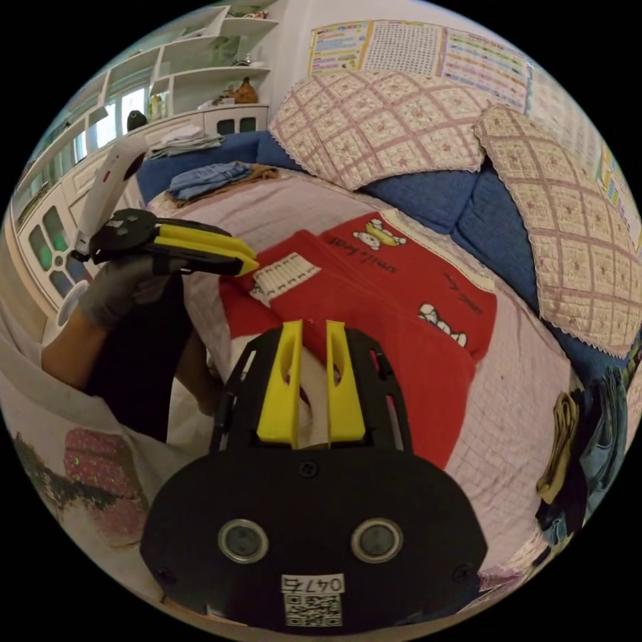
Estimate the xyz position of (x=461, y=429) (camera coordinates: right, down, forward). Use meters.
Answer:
(0.160, 0.122, 0.161)

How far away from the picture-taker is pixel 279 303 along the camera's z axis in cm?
20.0

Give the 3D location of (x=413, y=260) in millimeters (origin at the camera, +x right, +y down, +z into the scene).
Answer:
(161, -114, 304)

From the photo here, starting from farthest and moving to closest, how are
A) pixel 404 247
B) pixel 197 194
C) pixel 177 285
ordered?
pixel 197 194
pixel 404 247
pixel 177 285

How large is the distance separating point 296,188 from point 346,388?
56.8 cm

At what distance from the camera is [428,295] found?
0.257 metres

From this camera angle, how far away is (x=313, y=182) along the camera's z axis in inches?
19.99

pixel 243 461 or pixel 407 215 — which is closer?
pixel 243 461

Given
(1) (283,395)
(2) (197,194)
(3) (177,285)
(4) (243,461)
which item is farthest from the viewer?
(2) (197,194)

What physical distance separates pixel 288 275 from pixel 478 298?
12.88 inches

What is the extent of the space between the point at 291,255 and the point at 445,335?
8.68 inches

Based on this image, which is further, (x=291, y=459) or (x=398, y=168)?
(x=398, y=168)

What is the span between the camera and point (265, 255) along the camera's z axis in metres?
0.237

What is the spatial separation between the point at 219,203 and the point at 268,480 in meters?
0.542

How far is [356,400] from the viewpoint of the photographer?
0.232 feet

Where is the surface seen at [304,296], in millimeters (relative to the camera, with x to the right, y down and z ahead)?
(-22, -31, 208)

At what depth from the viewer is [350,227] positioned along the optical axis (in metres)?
0.330

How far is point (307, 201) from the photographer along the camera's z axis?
40.1cm

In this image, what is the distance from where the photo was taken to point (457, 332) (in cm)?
22.4

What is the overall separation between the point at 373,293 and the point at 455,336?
0.132 meters

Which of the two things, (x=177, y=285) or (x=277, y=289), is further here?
(x=177, y=285)

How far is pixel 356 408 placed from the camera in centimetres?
6.8

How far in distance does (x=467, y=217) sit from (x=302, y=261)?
47.4cm
